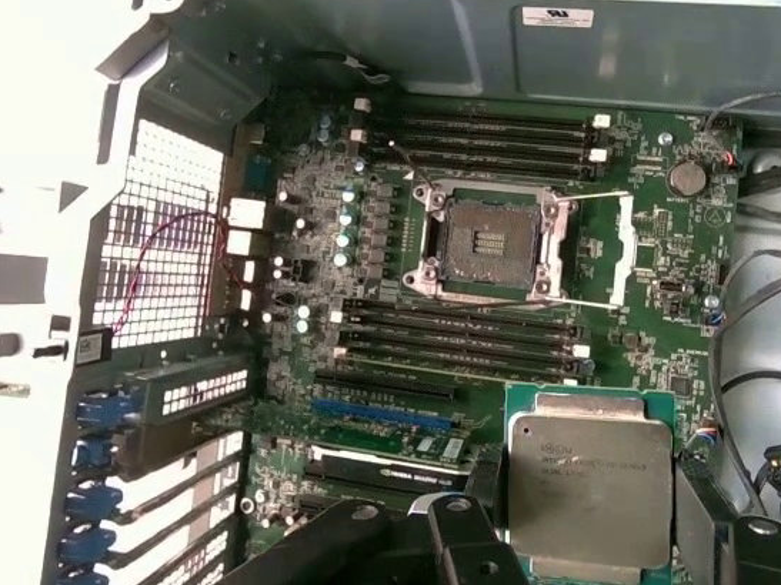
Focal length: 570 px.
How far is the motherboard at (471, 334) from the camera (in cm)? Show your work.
True size ≈ 29.5 cm
Edge pixels: (245, 317), (706, 352)
Size in pixels = √((706 − 245)² + (352 − 317)²) = 462 px
Depth = focal length × true size ÷ size in pixels = 570 × 29.5 ÷ 462 = 36.4 cm
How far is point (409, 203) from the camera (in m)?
0.371
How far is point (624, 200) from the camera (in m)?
0.299
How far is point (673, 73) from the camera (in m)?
0.297
